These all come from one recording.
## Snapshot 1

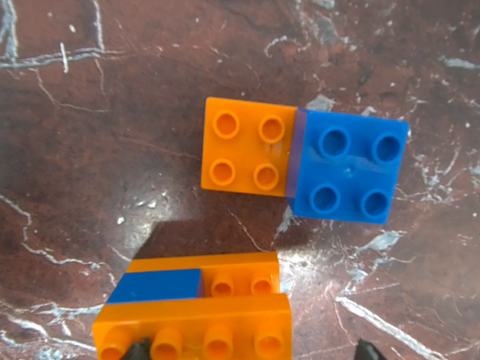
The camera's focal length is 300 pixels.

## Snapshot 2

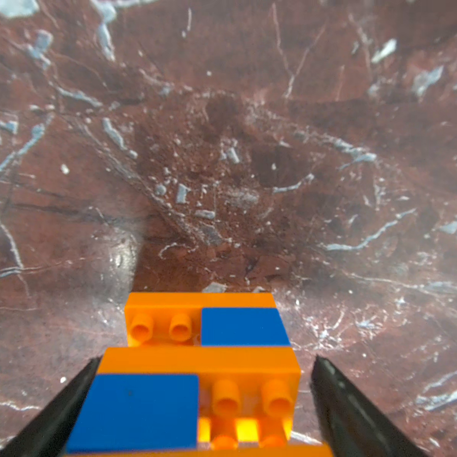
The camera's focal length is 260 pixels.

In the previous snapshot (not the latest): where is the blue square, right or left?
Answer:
Right.
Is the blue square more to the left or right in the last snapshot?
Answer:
Left.
